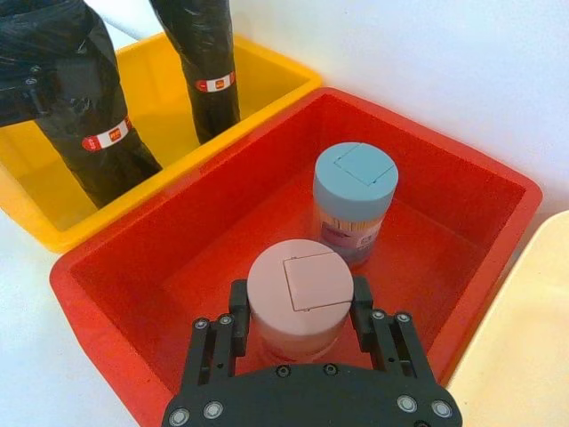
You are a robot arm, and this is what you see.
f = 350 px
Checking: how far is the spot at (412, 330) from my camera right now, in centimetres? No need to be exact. About 13 centimetres.
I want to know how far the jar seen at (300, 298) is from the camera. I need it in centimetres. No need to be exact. About 14 centimetres.
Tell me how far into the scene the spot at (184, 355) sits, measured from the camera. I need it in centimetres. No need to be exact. About 22 centimetres.
